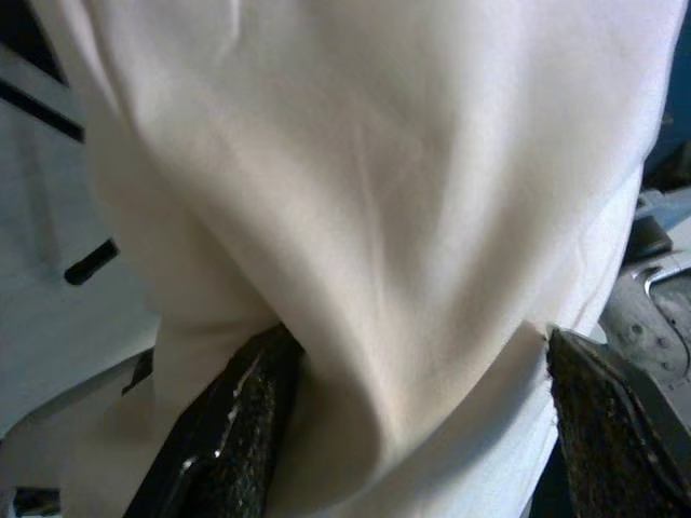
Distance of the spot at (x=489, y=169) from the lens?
0.082m

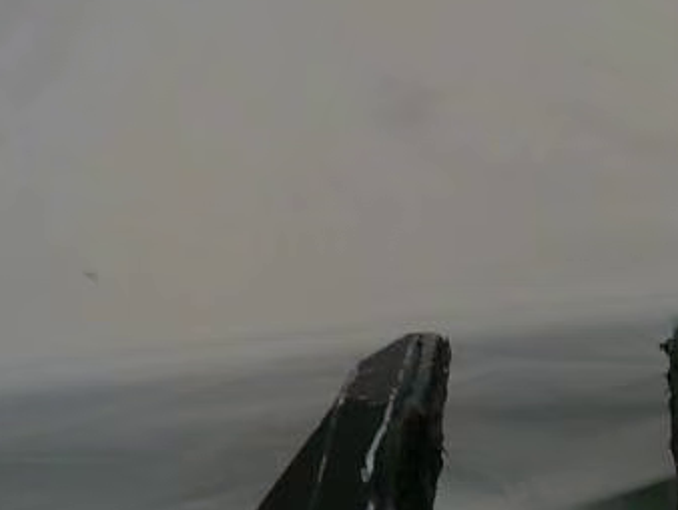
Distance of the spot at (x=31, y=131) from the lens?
0.403m

